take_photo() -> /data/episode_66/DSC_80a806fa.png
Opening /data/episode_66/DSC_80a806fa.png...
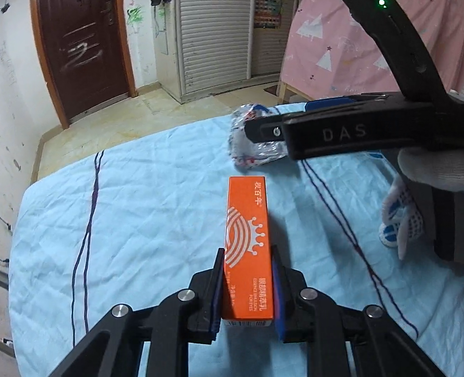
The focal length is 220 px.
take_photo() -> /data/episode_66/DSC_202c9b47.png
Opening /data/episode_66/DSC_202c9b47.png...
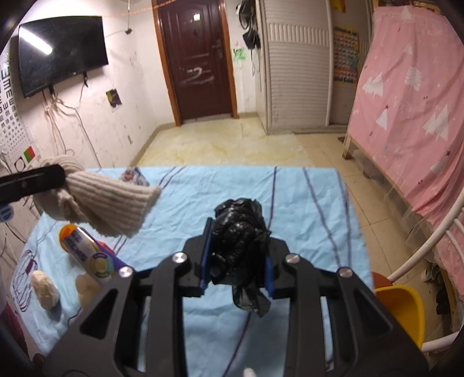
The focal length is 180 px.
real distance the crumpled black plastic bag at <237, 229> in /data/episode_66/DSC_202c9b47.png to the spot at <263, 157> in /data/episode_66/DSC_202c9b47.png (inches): 62.4
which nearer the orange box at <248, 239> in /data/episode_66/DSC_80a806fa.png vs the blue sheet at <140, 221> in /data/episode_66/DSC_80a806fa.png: orange box
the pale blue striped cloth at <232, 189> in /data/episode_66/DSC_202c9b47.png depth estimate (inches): 9.2
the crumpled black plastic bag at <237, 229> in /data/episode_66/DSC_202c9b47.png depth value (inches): 3.5
